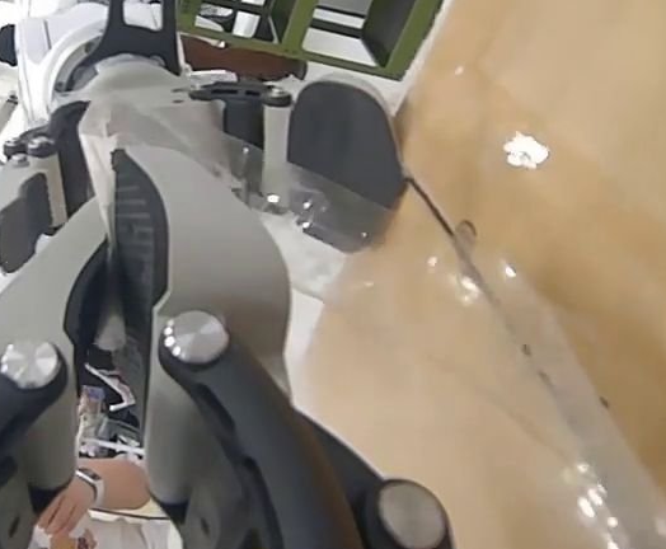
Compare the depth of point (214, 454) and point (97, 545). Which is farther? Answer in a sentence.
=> Comparing how far point (214, 454) and point (97, 545) are from the camera, the farther is point (97, 545).
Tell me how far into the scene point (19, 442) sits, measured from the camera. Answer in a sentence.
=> Measured from the camera, point (19, 442) is 0.075m away.
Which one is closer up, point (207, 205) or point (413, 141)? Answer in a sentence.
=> Depth-wise, of point (207, 205) and point (413, 141), the nearer is point (207, 205).
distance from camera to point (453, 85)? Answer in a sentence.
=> From the viewpoint of this photo, point (453, 85) is 0.183m away.
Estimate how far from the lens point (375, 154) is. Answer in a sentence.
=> Measured from the camera, point (375, 154) is 0.205m away.
